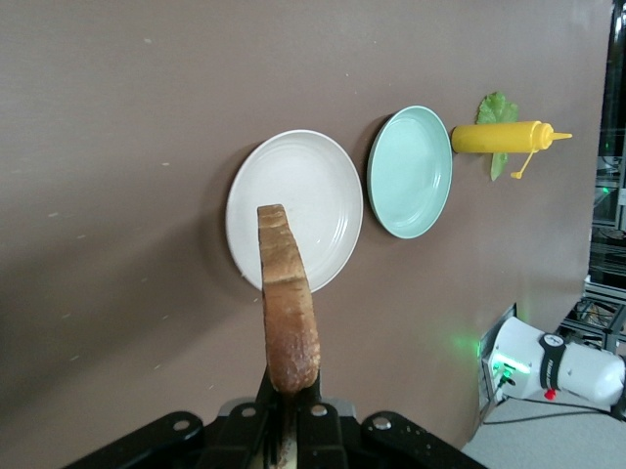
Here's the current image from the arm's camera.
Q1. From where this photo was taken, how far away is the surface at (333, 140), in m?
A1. 0.468

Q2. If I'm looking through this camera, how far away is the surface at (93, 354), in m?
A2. 0.354

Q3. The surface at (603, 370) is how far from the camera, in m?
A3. 0.788

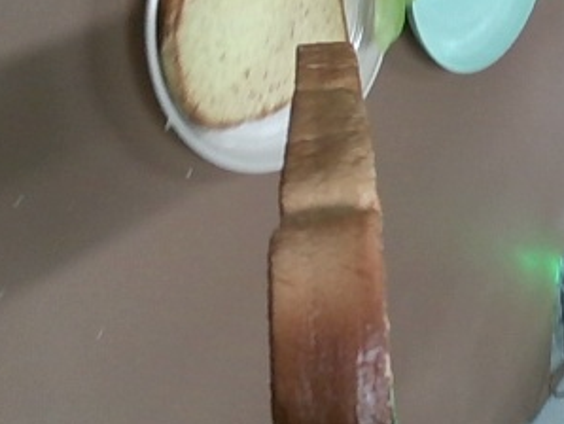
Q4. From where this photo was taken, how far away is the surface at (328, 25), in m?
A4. 0.497

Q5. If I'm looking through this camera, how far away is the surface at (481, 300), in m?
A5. 0.844

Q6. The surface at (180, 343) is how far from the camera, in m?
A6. 0.539

